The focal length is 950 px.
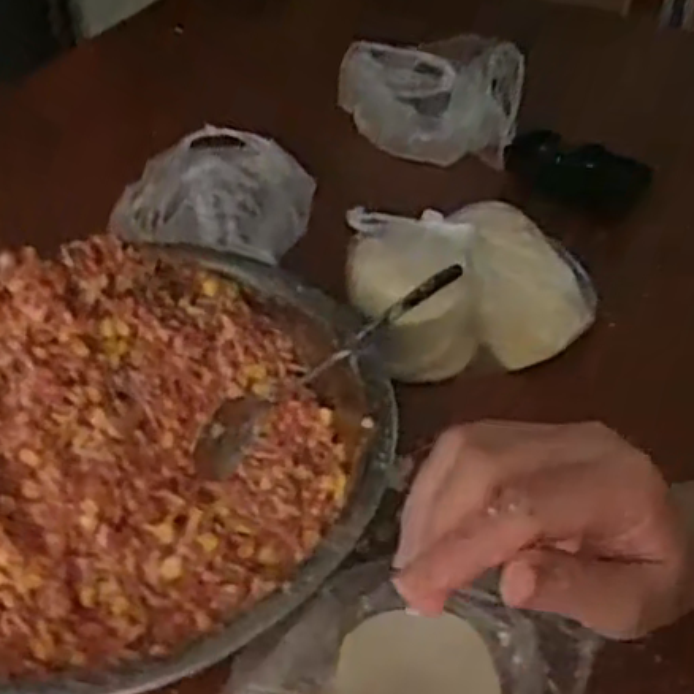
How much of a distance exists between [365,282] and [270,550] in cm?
19.5

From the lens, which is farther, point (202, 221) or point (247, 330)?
point (202, 221)

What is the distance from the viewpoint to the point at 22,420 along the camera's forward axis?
1.443 feet

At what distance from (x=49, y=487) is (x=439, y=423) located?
0.837 ft

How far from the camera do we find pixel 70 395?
17.68 inches

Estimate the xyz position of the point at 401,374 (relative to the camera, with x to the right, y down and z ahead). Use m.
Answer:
(0.034, 0.017, 0.582)

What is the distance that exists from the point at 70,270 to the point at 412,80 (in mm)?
438

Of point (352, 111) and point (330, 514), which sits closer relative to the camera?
point (330, 514)

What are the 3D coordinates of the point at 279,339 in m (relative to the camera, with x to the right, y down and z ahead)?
(-0.038, -0.004, 0.538)

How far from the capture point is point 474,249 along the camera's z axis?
23.54 inches

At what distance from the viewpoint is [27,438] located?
0.44m

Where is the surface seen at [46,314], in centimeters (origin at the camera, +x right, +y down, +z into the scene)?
(-14.2, -1.5, 45.7)

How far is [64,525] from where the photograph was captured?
1.408 feet

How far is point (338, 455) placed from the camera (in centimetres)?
49.0

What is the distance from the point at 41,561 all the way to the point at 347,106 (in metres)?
0.51

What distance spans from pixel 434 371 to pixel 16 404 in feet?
0.83

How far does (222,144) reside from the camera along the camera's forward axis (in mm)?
759

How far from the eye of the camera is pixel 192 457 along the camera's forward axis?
0.47 meters

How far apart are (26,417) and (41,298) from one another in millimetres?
58

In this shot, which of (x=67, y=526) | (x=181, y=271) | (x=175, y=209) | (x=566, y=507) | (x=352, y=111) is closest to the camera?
(x=566, y=507)

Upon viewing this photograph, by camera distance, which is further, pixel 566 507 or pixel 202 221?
pixel 202 221

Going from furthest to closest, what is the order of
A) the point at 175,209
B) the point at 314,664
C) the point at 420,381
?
the point at 175,209, the point at 420,381, the point at 314,664

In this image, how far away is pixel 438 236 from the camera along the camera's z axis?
59.4 cm
